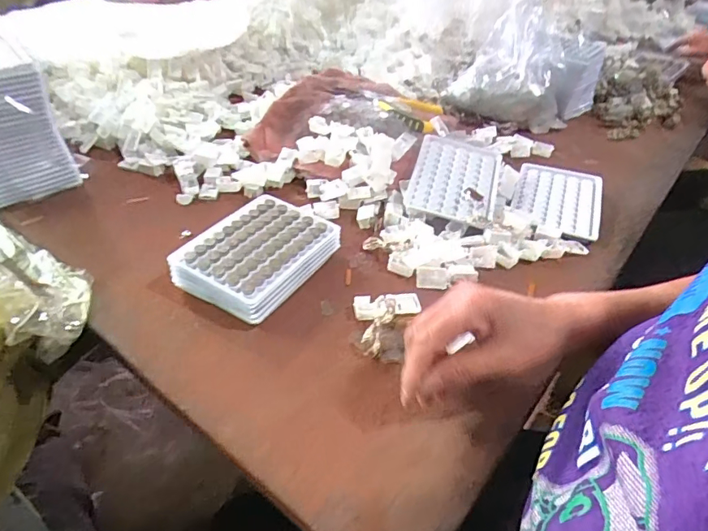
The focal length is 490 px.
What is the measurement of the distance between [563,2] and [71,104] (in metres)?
1.188

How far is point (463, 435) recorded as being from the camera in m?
0.340

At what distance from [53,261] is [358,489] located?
33.2 cm

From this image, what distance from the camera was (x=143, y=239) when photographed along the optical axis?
0.490 meters

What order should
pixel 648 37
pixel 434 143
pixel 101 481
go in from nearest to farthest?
1. pixel 434 143
2. pixel 101 481
3. pixel 648 37

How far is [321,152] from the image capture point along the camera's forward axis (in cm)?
56.9

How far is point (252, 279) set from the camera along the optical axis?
0.403m

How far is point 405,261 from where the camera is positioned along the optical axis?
1.549ft

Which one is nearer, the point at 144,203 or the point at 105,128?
the point at 144,203

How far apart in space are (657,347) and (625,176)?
47.0 cm

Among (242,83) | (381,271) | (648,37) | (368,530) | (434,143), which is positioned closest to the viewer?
(368,530)

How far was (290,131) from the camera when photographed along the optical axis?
0.624m

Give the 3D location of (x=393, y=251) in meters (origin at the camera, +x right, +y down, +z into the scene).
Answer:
(0.038, -0.014, 0.478)

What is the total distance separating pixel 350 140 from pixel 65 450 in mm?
663

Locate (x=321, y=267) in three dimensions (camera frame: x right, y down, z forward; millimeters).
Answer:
(-30, 2, 465)

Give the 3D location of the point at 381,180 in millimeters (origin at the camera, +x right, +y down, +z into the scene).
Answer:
(31, -96, 558)

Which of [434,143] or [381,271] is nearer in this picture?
[381,271]

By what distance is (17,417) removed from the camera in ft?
1.348

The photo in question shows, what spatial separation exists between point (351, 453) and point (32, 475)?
1.974ft

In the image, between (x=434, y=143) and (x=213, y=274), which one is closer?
(x=213, y=274)

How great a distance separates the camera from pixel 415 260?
471 millimetres

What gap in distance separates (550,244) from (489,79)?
345 millimetres

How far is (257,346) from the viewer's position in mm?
394
